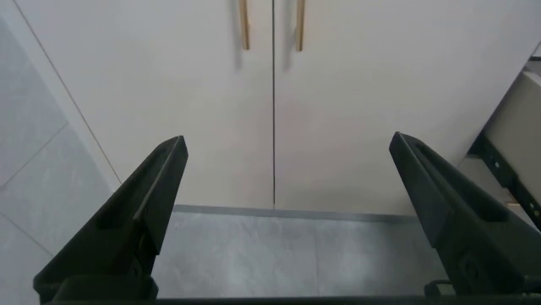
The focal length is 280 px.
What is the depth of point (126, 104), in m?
0.48
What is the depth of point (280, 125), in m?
0.51
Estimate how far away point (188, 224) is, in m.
0.75
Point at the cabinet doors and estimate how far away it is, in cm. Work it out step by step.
Pixel: (355, 101)
Opposite edges: (275, 107), (495, 107)
Span in the image = 495 - 275 = 220 px
True span ≈ 38.0 cm
Depth = focal length × true span / span in the image = 280 × 38.0 / 220 = 48.4 cm
